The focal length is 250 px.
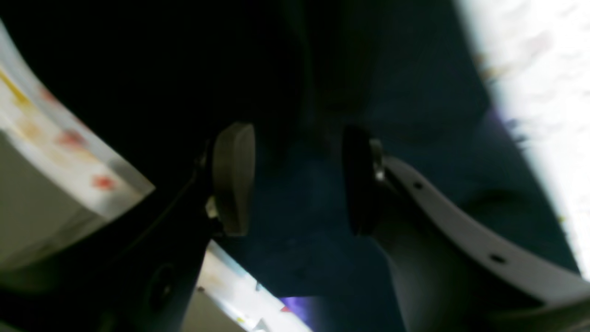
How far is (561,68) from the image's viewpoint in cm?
15.5

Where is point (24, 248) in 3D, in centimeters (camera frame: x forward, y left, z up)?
(15.1, 16.6, -5.0)

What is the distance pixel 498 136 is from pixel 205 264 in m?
0.213

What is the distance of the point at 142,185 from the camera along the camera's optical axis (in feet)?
0.492

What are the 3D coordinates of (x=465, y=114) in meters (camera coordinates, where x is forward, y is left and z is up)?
(0.159, -0.108, 0.033)

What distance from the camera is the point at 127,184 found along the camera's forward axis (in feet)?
0.489

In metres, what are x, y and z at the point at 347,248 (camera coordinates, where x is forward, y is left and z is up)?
(0.181, -0.037, -0.059)

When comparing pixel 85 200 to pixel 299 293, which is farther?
pixel 299 293

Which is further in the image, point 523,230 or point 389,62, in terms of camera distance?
point 523,230

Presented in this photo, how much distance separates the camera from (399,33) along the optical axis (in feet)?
0.459

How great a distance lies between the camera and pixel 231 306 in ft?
0.590

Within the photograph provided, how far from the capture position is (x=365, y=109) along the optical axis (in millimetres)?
152

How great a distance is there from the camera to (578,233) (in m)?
0.202

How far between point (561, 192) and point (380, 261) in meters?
0.146

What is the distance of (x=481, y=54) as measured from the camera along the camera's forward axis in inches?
5.82

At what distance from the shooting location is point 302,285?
185mm

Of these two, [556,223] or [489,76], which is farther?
[556,223]

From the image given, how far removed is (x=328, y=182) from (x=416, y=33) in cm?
9.9

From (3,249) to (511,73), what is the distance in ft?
1.076

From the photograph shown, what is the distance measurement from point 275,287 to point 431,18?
198mm

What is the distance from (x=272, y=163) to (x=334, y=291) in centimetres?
11.1
